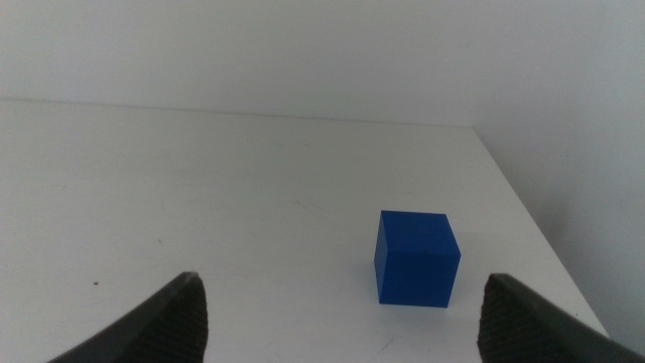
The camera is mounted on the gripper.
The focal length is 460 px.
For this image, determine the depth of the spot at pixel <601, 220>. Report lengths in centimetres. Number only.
55.7
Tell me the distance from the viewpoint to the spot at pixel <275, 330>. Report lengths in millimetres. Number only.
315
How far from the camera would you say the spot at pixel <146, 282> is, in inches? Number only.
13.6
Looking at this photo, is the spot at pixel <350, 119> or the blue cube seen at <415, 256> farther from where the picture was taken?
spot at pixel <350, 119>
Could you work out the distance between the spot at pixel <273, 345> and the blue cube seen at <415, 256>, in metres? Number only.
0.113
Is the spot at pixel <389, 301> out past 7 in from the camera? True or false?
True
